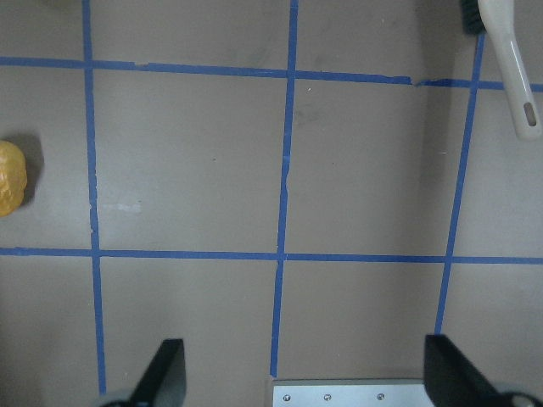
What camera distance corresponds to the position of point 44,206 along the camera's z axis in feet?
1.646

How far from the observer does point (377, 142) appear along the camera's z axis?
1.684 ft

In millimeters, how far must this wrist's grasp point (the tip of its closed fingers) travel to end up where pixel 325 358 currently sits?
454

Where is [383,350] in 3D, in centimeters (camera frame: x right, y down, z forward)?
(15.7, 22.2, 57.9)

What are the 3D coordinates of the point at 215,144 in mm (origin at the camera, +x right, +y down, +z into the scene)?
(-78, -72, 499)

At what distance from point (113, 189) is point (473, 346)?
1.848 feet

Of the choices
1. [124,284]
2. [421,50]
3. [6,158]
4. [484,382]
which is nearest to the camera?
[484,382]

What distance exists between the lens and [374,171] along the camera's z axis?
52.1cm

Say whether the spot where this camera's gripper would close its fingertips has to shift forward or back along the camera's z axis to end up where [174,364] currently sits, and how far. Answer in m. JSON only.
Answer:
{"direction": "back", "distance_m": 0.030}

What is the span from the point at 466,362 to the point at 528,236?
0.525 meters

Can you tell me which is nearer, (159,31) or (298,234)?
(159,31)

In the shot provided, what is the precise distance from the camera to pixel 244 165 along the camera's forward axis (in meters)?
0.508

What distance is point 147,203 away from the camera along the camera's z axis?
1.672 feet

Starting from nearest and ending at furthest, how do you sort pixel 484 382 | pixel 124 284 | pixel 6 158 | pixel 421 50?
pixel 484 382
pixel 6 158
pixel 421 50
pixel 124 284

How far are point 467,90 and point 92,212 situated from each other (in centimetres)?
51.1

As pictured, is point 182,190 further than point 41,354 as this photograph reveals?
No

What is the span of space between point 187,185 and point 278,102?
159mm

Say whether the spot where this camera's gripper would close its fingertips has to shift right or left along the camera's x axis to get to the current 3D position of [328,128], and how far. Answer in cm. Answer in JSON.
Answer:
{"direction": "right", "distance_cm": 5.6}

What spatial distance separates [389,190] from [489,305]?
0.239m

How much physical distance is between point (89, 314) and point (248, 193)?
275 millimetres

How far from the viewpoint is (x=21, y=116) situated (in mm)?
476

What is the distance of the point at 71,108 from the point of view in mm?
478

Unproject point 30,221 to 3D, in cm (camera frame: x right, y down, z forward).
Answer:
(-31.8, 2.7, 50.5)

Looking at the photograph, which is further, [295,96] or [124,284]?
[124,284]

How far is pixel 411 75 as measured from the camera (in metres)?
0.498

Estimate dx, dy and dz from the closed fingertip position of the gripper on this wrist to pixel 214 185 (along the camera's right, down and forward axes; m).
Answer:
(-0.092, -0.080, 0.351)

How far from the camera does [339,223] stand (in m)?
0.533
